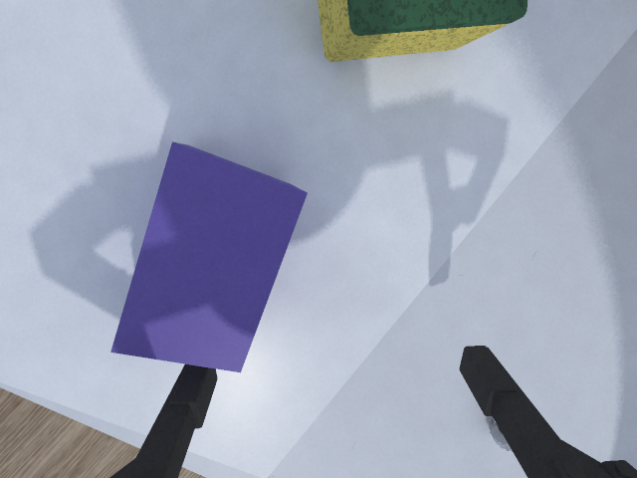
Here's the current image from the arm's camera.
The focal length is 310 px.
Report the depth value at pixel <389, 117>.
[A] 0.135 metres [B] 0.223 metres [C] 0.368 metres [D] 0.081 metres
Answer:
A
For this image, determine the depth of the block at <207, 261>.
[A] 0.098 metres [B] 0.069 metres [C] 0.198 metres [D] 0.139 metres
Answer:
A
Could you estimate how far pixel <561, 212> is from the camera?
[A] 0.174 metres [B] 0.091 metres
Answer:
A
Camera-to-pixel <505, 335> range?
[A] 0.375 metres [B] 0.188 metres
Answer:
B
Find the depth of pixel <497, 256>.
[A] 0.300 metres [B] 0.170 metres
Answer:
B
